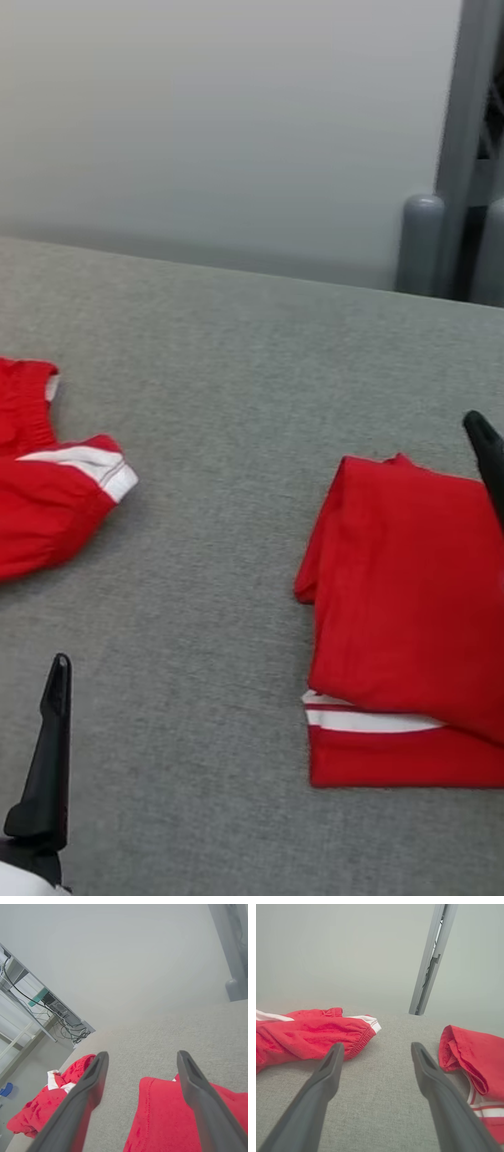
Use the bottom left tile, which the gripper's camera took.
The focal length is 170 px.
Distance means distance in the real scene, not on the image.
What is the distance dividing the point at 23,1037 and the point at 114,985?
212.8 centimetres

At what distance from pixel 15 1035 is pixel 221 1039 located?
8.737ft

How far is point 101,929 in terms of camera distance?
2.019 ft

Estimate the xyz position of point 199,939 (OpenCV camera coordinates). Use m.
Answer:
(0.214, -0.252, 0.479)

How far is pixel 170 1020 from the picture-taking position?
0.349 meters

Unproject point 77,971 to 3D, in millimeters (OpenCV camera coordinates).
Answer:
(-217, -264, 848)

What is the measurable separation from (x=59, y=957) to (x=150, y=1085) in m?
0.823

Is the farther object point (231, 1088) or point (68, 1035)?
point (68, 1035)

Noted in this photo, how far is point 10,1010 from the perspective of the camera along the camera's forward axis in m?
2.336

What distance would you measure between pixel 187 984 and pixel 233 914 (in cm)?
24.1

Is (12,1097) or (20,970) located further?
(12,1097)

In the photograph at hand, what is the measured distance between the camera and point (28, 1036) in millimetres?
2463

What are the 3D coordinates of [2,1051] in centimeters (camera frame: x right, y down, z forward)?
(-157.2, 30.6, 231.0)

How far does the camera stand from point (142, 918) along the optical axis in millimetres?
517

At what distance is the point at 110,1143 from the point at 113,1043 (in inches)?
9.26

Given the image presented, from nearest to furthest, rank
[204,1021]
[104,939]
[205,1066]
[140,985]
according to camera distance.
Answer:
[205,1066] → [204,1021] → [104,939] → [140,985]

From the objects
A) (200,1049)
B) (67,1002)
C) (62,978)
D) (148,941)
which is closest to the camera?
(200,1049)

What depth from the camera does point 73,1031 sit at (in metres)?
1.894

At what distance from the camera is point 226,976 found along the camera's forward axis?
517mm

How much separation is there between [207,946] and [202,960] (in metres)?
0.048

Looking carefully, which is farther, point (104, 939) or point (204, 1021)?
point (104, 939)

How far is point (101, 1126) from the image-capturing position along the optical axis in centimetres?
24.7

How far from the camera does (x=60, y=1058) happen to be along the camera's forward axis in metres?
1.667
